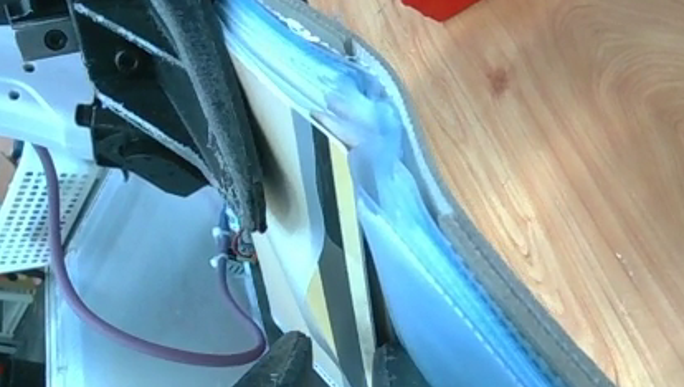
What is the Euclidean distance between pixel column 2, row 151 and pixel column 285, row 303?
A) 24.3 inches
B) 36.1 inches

B) 36.1 inches

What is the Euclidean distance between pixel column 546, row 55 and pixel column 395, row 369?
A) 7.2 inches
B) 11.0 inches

B) 11.0 inches

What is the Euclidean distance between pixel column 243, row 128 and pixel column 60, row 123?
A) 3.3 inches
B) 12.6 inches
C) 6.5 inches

B) 12.6 inches

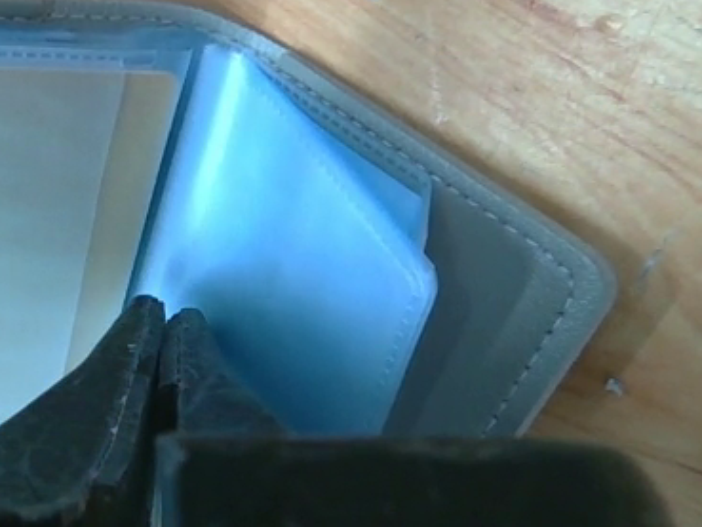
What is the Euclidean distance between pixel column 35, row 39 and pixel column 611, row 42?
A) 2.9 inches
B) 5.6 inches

A) 2.9 inches

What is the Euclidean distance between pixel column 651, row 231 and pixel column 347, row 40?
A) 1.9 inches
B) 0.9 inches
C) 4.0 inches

A) 1.9 inches

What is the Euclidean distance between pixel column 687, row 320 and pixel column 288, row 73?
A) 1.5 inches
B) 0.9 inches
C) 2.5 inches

C) 2.5 inches

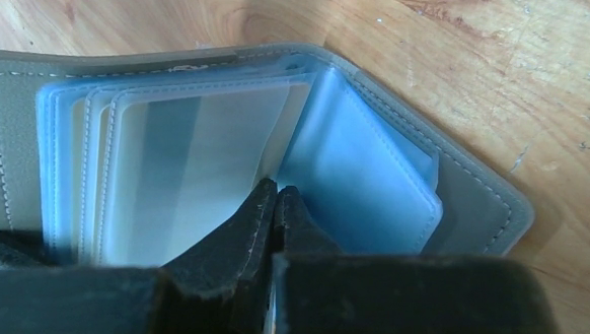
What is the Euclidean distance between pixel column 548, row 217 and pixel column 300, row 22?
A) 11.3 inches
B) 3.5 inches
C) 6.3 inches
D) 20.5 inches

B) 3.5 inches

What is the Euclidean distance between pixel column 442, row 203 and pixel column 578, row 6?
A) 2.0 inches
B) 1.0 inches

A) 2.0 inches

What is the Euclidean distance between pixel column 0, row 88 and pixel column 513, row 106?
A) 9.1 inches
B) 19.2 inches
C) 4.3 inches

C) 4.3 inches

